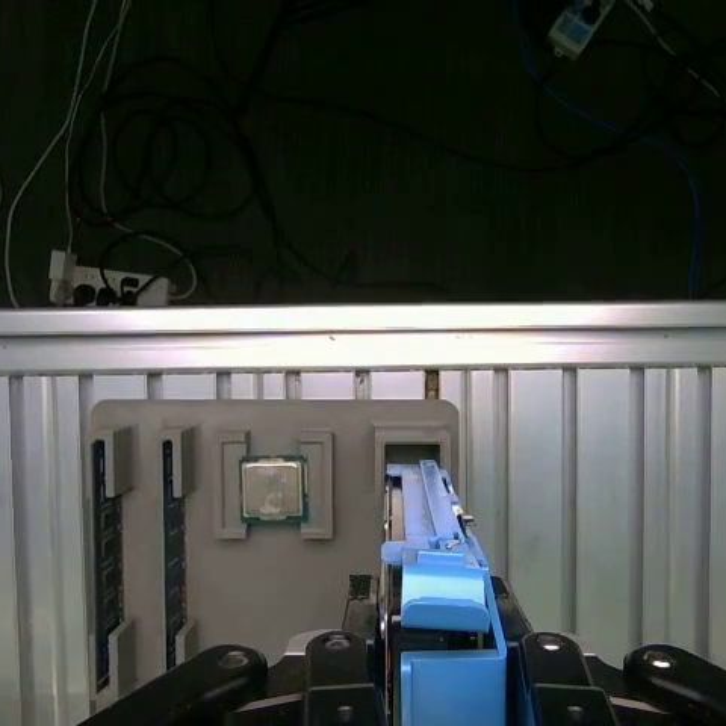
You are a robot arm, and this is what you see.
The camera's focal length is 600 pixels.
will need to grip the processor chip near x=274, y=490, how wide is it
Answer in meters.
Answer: About 0.035 m across.
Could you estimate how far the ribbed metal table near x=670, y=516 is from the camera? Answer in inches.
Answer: 13.8 in, roughly.
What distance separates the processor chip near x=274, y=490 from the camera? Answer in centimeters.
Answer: Depth: 32.5 cm.
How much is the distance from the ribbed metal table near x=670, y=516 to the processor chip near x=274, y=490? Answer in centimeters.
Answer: Straight line: 23.1 cm.
